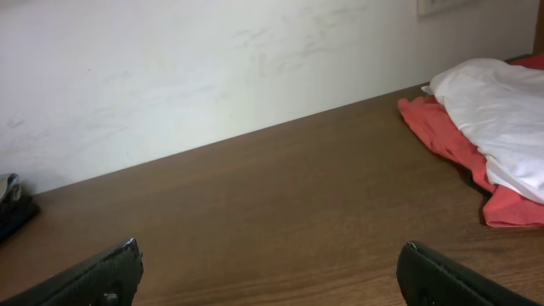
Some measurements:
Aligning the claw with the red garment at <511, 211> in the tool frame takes 0.24 m right and 0.09 m down.
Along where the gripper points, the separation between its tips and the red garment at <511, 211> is 0.15 m.
